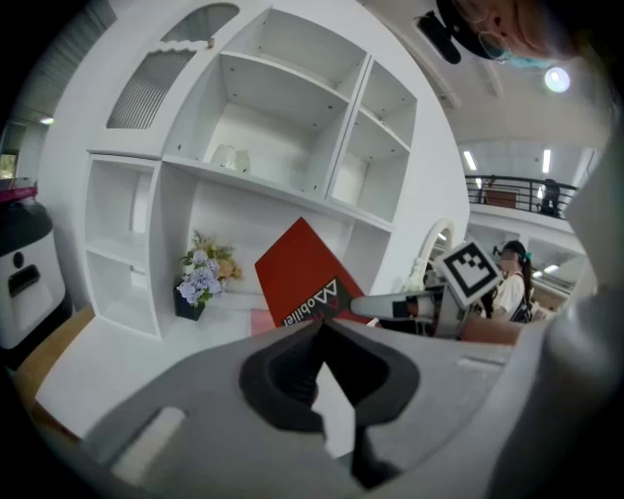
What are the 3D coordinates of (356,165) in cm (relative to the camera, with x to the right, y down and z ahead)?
(19.6, -40.5, 64.5)

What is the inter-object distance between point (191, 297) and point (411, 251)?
127.1cm

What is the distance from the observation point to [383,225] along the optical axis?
47.8cm

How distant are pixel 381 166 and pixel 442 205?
952mm

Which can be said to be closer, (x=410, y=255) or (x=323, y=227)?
(x=323, y=227)

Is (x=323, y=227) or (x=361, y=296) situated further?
(x=323, y=227)

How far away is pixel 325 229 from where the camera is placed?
67.1cm

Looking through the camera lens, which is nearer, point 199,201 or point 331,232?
point 199,201

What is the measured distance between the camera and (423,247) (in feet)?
3.39

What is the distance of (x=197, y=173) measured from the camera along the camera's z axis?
13.31 inches

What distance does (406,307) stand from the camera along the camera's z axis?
0.15m

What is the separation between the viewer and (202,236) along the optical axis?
1.588ft

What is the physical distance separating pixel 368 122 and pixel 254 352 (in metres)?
0.60

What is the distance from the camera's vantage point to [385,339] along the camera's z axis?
0.234 feet

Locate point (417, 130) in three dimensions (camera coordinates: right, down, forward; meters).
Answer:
(0.425, -0.496, 0.440)

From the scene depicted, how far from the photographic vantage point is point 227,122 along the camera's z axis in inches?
15.82

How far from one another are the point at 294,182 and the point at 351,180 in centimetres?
27.8
